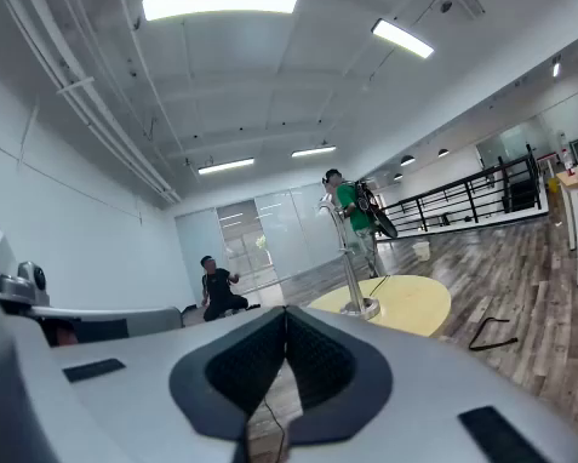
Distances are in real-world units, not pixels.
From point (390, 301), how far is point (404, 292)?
7.6 cm

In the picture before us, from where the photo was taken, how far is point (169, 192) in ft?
12.239

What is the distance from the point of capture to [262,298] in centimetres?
377.7

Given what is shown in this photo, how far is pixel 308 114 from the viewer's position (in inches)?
163.87

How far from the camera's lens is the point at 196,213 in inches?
186.52

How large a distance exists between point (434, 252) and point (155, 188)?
18.615 feet

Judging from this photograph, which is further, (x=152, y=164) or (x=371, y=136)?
(x=371, y=136)

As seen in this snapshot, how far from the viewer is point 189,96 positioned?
247.9 cm

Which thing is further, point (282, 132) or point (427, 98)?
point (282, 132)

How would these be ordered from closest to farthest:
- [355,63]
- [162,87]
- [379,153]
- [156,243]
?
[162,87] < [355,63] < [156,243] < [379,153]

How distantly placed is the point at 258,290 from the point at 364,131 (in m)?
5.278

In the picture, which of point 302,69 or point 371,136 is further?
point 371,136

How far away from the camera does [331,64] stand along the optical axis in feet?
8.845

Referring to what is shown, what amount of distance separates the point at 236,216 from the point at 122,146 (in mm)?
3323

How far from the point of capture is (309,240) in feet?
17.649

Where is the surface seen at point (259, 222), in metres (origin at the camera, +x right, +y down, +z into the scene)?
(-0.826, -0.255, 5.132)

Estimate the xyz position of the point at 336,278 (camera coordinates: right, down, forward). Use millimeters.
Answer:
(949, 944, 3591)

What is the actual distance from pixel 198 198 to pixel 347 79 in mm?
4801

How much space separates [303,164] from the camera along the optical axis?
18.504 ft

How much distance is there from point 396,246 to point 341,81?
403.7cm

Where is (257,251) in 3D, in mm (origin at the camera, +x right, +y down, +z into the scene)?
(-871, 561, 5012)

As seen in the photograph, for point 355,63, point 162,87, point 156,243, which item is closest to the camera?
point 162,87

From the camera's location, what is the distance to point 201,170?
361.3cm
